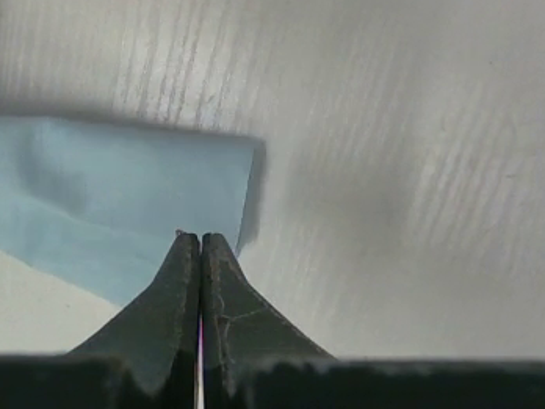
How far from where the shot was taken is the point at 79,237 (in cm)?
20.3

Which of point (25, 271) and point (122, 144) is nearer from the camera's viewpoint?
point (122, 144)

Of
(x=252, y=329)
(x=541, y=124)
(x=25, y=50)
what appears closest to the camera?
(x=252, y=329)

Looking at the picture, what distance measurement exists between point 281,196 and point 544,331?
8.5 cm

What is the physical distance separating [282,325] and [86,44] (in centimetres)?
13.6

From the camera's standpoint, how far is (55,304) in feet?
0.706

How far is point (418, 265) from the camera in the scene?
189 mm

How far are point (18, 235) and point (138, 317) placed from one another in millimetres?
134

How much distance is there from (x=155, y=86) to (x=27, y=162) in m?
0.048

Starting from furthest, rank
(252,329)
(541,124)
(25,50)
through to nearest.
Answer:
(25,50), (541,124), (252,329)

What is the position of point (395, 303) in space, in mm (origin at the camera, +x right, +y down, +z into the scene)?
(37, 30, 193)

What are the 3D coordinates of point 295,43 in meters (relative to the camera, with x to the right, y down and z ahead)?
(0.006, -0.048, 0.180)

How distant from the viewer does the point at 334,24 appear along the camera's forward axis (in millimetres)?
177

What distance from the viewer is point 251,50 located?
18.3 centimetres

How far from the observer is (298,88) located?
183 millimetres

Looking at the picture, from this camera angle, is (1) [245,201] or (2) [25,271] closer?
(1) [245,201]

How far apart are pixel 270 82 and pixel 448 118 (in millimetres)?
52

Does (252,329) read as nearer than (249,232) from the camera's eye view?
Yes

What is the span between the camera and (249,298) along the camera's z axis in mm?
102

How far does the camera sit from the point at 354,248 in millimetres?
191

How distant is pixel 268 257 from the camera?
197 mm

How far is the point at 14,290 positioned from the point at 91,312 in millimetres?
31

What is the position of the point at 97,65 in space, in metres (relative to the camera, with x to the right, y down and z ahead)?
(-0.057, -0.045, 0.192)
